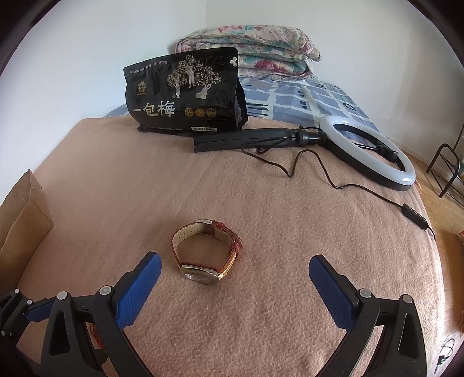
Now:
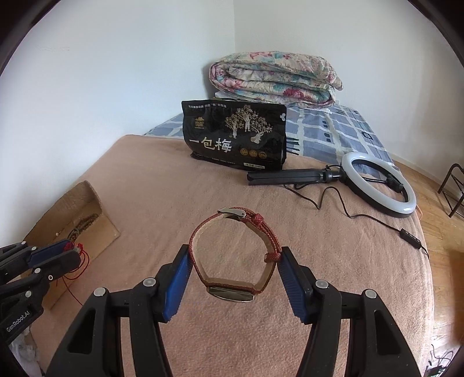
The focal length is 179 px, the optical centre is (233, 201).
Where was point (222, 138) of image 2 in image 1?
[165, 100]
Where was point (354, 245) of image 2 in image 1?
[345, 227]
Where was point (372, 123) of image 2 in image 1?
[354, 99]
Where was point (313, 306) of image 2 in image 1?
on the gripper
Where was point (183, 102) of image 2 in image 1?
[124, 69]
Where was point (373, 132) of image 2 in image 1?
[356, 105]
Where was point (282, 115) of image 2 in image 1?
[233, 60]
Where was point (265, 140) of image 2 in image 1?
[213, 94]
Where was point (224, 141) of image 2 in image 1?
[166, 104]
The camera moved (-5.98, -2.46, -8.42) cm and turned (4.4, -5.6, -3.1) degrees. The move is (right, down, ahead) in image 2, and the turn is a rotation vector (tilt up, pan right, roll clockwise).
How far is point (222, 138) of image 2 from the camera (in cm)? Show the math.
Same point in image 1: (165, 100)
Lens distortion: too large to triangulate
Depth by eye ≈ 36.3 cm
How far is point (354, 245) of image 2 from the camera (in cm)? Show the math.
Same point in image 1: (345, 227)
Lens distortion: too large to triangulate
Depth by eye ≈ 24.5 cm
